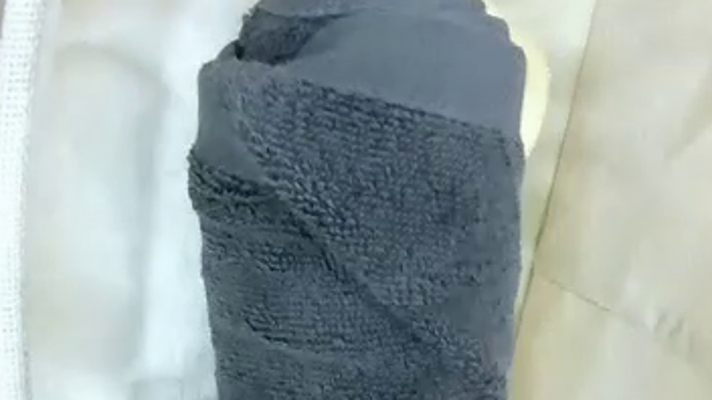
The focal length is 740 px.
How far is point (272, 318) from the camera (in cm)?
15.6
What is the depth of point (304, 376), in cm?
16.0
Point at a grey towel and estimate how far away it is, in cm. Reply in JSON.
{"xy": [361, 156], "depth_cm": 14.0}
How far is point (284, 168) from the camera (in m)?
0.140
